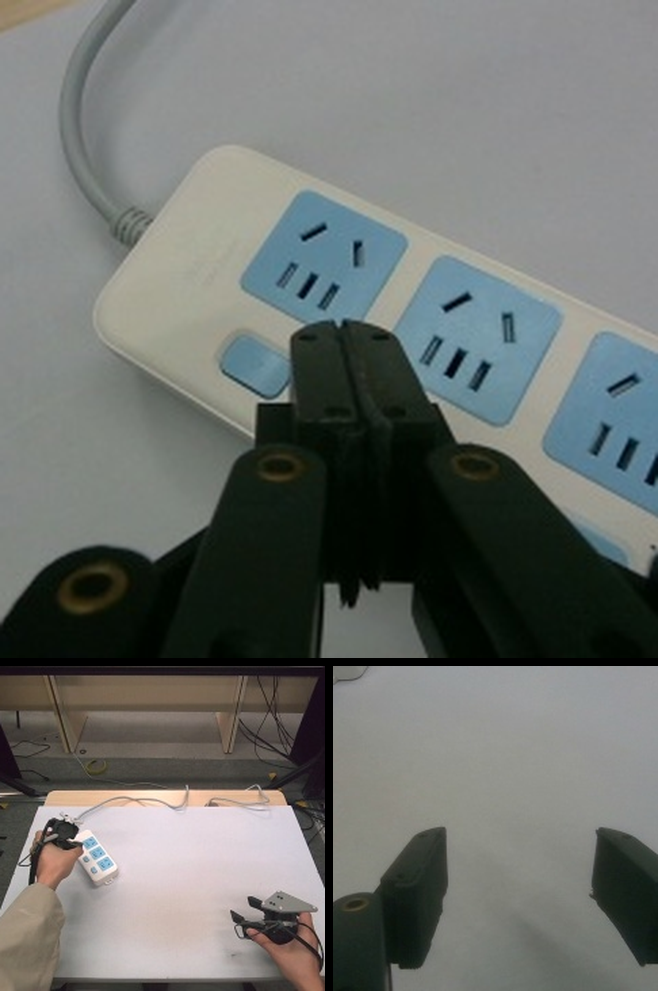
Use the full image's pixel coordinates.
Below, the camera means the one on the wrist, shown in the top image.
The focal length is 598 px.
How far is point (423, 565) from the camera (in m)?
0.077
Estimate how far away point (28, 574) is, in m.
0.170
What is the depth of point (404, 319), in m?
0.149
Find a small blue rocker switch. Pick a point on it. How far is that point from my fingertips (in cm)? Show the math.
Where the fingertips would meet: pixel (341, 369), depth ≈ 11.4 cm
Small blue rocker switch: pixel (256, 366), depth ≈ 15.1 cm
Ahead = object depth - fingertip depth = 15.1 - 11.4 = 3.7 cm
Right of the fingertips ≈ -1.8 cm
Down from the fingertips ≈ 0.2 cm
Distance = sqrt(ahead^2 + right^2 + down^2) = sqrt(3.7^2 + (-1.8)^2 + 0.2^2) = 4.1 cm
